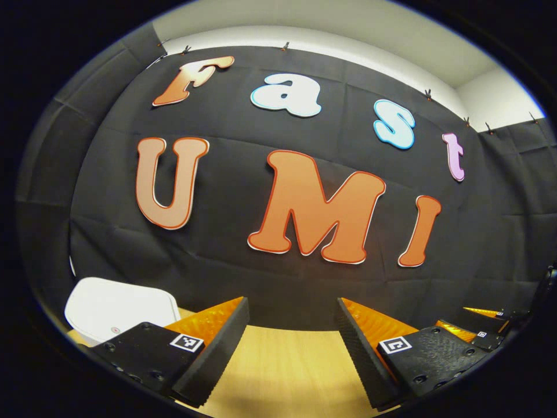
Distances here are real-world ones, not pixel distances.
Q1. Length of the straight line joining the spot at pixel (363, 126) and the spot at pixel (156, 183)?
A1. 683 mm

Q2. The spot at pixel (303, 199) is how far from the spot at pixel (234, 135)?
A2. 287 mm

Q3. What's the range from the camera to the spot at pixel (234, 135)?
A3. 487 mm

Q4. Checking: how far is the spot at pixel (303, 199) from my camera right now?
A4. 478 mm

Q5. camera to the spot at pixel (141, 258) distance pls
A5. 482 mm

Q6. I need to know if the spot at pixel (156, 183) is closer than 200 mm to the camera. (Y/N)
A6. N

